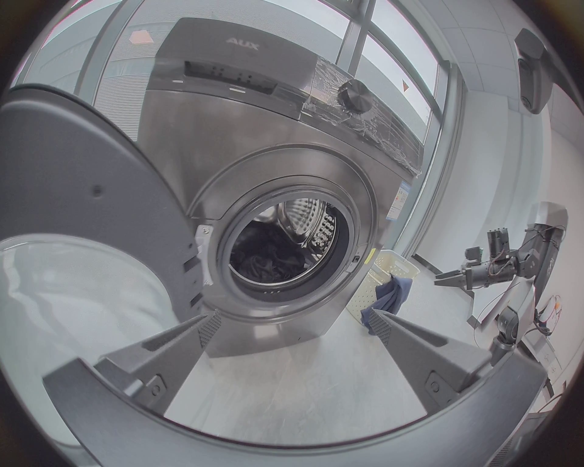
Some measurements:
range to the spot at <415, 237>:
1725 millimeters
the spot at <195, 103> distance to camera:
142 millimeters
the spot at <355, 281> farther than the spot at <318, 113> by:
287 millimeters
